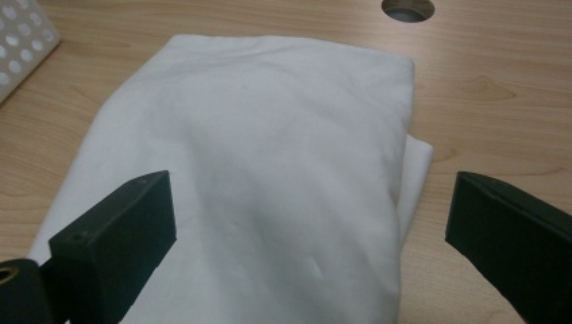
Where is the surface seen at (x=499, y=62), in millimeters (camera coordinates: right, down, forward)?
(177, -82, 240)

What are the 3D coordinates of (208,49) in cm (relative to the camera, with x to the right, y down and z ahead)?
(-5.9, -8.6, 22.4)

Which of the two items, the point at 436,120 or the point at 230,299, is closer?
the point at 230,299

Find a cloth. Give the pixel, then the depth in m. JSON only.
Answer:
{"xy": [335, 112], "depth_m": 0.169}

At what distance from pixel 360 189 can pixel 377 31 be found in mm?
189

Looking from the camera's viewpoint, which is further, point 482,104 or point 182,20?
point 182,20

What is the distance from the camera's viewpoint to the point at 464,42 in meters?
0.254

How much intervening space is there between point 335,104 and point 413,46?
0.133 meters

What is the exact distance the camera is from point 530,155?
195 mm

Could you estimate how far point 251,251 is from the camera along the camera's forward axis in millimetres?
130

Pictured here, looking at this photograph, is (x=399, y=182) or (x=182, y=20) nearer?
(x=399, y=182)

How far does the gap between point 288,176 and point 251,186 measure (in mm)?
18

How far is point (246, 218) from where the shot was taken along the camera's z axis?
135mm

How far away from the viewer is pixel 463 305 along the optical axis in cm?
15.3

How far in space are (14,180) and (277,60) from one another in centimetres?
20.4

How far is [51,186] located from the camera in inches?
7.95

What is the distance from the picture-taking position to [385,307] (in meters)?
0.114

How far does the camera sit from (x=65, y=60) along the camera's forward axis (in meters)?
0.268
